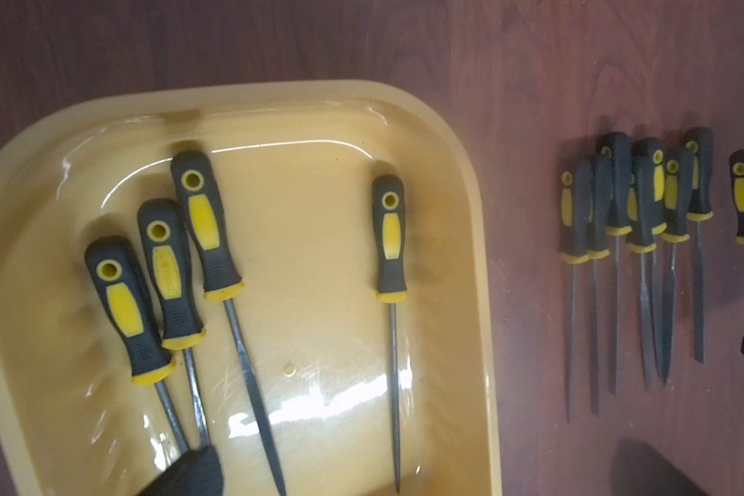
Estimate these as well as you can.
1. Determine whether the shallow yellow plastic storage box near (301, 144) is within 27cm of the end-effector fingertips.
Yes
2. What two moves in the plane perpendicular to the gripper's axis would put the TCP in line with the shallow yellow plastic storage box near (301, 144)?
5.8cm to the left / 2.5cm up
